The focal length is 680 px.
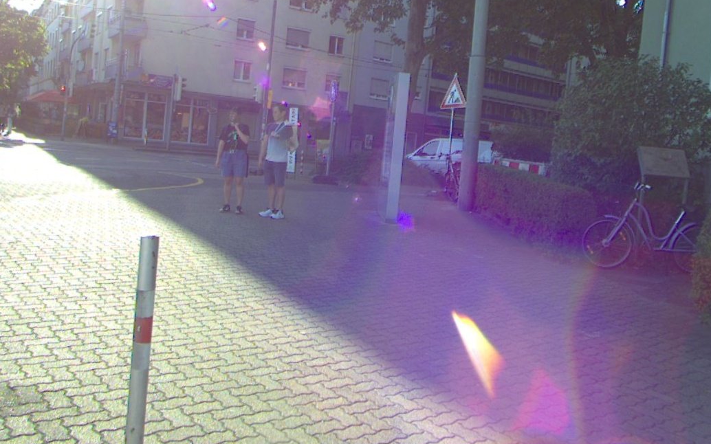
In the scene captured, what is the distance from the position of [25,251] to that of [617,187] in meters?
7.14

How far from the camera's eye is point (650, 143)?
9.31m

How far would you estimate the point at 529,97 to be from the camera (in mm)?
63616

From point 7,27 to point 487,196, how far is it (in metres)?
36.6

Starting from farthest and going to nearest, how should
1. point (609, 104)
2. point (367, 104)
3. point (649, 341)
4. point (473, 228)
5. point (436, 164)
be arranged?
1. point (367, 104)
2. point (436, 164)
3. point (473, 228)
4. point (609, 104)
5. point (649, 341)

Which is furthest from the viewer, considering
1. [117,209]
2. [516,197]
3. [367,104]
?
[367,104]

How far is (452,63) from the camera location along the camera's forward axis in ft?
80.5

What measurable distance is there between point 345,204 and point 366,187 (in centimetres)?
685

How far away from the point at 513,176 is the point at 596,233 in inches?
97.0

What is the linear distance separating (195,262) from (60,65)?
6876 centimetres

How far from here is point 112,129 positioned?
1547 inches

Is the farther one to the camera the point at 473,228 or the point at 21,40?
the point at 21,40

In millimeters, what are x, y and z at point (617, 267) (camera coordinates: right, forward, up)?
(3334, 8831, -547)

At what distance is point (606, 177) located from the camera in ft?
32.2

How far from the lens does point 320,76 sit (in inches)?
1913

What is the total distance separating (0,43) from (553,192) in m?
38.9

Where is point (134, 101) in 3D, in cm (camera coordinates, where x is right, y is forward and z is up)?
(-1406, 4227, 740)

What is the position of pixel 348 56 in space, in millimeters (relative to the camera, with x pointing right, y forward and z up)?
(-578, 49561, 11813)

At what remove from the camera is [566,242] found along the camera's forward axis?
8.94 metres

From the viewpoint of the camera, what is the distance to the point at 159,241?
25.6 ft

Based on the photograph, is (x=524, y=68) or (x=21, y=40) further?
(x=524, y=68)

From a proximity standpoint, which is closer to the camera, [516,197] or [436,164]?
[516,197]

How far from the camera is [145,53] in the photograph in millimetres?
42046
